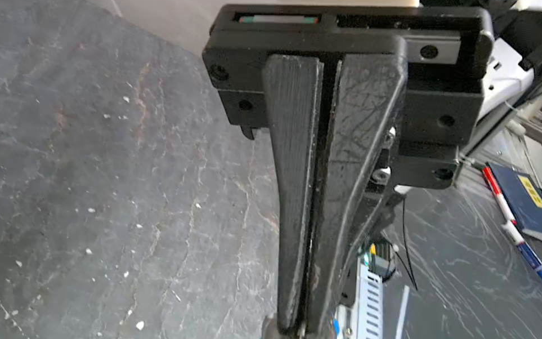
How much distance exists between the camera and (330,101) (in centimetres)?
12.4

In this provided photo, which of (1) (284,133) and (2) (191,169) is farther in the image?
(2) (191,169)

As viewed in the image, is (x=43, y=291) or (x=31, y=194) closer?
(x=43, y=291)

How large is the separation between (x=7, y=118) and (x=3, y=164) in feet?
0.233

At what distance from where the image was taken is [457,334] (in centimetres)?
53.9

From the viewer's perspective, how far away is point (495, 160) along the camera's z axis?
0.884 m

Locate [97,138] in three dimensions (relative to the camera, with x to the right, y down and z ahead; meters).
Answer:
(-0.235, -0.041, 0.536)

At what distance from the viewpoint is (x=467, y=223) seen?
70.2cm

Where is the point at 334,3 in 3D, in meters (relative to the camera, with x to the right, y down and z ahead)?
(0.023, -0.056, 0.132)

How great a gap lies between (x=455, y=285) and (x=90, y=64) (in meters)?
0.671

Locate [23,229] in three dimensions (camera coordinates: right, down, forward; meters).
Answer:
(-0.263, 0.058, 0.433)

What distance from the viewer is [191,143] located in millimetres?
592

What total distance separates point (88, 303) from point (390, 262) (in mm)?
409

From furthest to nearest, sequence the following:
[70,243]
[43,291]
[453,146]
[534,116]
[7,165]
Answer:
[534,116] > [7,165] > [70,243] > [43,291] > [453,146]

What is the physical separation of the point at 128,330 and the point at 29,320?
88mm

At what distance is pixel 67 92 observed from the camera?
1.868ft

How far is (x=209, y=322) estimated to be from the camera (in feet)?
1.431

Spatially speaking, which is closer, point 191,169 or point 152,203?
point 152,203

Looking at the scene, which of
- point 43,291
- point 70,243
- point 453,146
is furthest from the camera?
point 70,243

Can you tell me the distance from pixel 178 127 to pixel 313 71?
0.510m

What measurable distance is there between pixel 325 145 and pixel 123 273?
386 mm

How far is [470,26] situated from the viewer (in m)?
0.120

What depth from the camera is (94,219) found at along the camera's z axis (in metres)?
0.466
